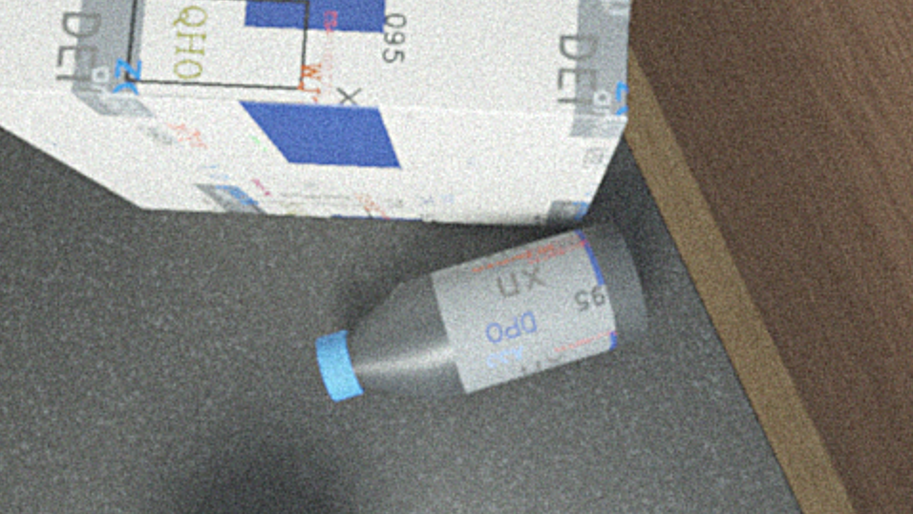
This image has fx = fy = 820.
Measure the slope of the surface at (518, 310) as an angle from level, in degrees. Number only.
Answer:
5
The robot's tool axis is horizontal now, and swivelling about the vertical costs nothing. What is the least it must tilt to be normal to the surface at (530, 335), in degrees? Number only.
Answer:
61
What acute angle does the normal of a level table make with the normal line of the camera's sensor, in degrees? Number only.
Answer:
11
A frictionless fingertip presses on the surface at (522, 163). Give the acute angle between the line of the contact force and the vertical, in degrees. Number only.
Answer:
90
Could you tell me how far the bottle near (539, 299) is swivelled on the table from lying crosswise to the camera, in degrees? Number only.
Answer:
16
